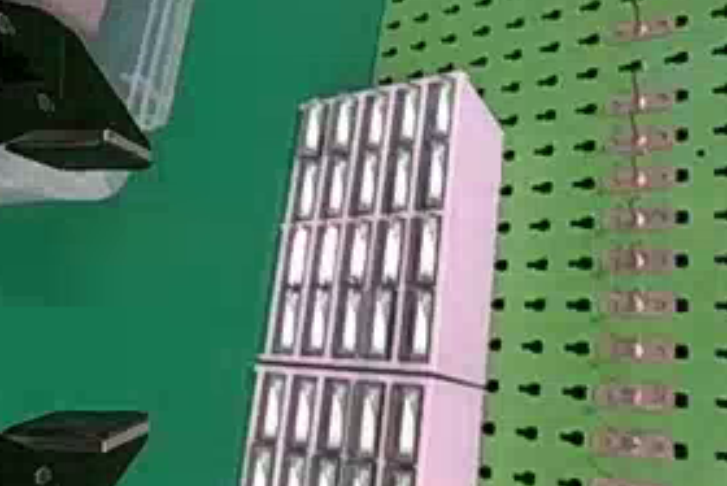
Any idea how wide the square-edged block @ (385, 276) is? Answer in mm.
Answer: It measures about 252 mm.
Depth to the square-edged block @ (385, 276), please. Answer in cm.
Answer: The depth is 58.8 cm.
